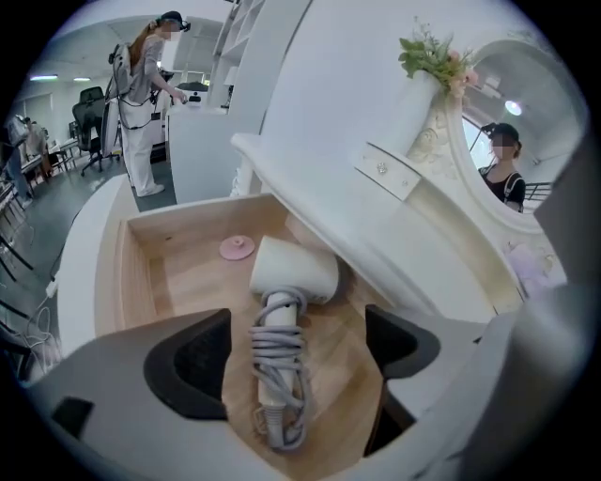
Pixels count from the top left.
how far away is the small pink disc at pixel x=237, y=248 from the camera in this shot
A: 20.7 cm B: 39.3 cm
A: 20.7 cm
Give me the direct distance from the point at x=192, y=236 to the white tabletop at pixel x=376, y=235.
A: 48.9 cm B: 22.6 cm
B: 22.6 cm
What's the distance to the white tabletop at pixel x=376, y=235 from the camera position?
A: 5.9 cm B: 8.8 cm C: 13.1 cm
C: 13.1 cm
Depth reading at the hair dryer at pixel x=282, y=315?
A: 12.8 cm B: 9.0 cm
A: 12.8 cm
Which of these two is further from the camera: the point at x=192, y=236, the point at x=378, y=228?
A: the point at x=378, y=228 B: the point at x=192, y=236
B: the point at x=192, y=236
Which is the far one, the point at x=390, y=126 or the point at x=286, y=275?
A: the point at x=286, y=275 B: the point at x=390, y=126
B: the point at x=390, y=126
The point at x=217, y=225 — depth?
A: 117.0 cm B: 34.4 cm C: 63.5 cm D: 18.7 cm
D: 18.7 cm
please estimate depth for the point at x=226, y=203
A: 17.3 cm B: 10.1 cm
A: 17.3 cm
